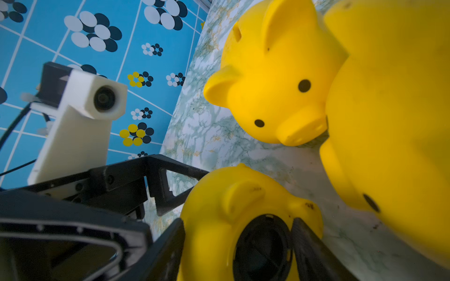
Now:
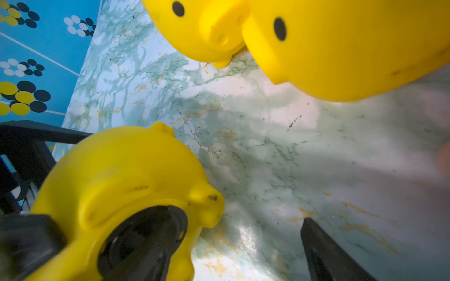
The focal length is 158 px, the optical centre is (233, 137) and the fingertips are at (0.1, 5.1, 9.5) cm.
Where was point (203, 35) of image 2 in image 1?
[279, 139]
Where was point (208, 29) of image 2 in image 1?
[284, 137]
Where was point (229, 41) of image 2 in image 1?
[302, 139]
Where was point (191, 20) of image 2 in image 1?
[269, 129]
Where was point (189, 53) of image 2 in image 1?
[262, 139]
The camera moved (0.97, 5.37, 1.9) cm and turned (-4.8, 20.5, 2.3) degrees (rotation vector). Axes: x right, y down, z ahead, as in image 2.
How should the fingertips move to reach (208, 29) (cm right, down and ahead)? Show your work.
In image 1: (284, 137)
Lens distortion: small
Without the rotation = (284, 137) rotated by (4.8, -20.5, -2.3) degrees = (226, 123)
Parallax in y = 123 − 29 = 94 px
Pixels from centre = 123 − 137 = -14 px
Depth = (focal length × move down − pixels from centre × move ahead) ÷ parallax = (158 × 5.37 − (-14) × 1.9) ÷ 94 = (848.46 − (-26.6)) ÷ 94 = 875.06 ÷ 94 = 9.3 cm
Right of the camera ≈ -1.5 cm
Down from the camera ≈ -6.0 cm
From the fingertips = (right, down, depth) − fingertips = (-1.5, -6.0, 9.3) − (0.1, 5.1, 9.5) = (-1.6, -11.1, -0.2) cm
Between the fingers? no
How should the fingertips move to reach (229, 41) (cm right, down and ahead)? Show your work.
In image 1: (302, 139)
Lens distortion: small
Without the rotation = (302, 139) rotated by (4.8, -20.5, -2.3) degrees = (241, 125)
Parallax in y = 125 − 41 = 84 px
Pixels from centre = 125 − 137 = -12 px
Depth = (focal length × move down − pixels from centre × move ahead) ÷ parallax = (158 × 5.37 − (-12) × 1.9) ÷ 84 = (848.46 − (-22.8)) ÷ 84 = 871.26 ÷ 84 = 10.4 cm
Right of the camera ≈ -0.3 cm
Down from the camera ≈ -6.0 cm
From the fingertips = (right, down, depth) − fingertips = (-0.3, -6.0, 10.4) − (0.1, 5.1, 9.5) = (-0.4, -11.1, 0.9) cm
Between the fingers? no
